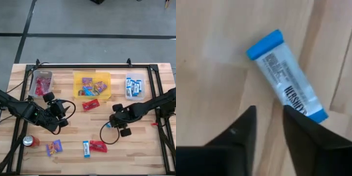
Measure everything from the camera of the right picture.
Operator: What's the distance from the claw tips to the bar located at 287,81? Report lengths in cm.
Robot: 4.2 cm
